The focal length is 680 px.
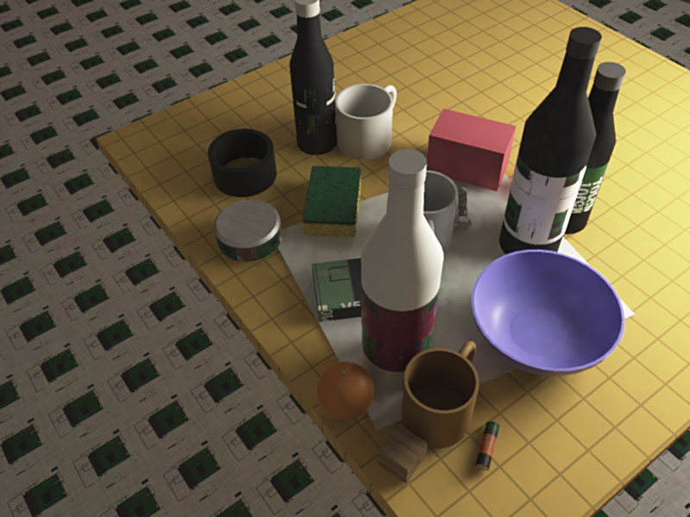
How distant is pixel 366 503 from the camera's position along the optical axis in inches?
59.15

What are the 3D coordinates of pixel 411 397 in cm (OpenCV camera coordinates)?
(6.4, 13.4, 66.0)

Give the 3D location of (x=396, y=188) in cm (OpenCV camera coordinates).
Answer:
(4.2, -5.7, 55.4)

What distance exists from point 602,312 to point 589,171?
0.167 m

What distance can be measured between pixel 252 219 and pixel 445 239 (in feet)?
0.810

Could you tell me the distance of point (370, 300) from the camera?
64.8cm

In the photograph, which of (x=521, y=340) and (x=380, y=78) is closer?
(x=521, y=340)

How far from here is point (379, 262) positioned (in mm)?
608

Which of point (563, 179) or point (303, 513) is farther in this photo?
point (303, 513)

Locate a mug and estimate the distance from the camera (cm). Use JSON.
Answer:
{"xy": [365, 131], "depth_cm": 96.0}

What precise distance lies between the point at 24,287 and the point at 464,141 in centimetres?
147.8

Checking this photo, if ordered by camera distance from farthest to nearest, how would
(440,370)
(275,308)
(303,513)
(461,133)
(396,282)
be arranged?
(303,513) > (461,133) > (275,308) > (440,370) > (396,282)

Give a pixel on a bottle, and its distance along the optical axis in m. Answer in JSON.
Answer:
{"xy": [312, 84], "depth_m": 0.914}

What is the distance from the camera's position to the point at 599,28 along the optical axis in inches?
47.63

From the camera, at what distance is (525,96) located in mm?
1090

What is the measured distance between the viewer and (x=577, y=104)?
2.289 ft

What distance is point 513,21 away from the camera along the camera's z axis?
4.038 feet

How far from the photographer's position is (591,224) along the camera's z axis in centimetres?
90.8

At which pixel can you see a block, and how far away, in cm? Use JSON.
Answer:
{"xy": [470, 148], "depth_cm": 91.3}

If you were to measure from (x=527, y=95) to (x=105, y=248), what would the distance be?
1.369m
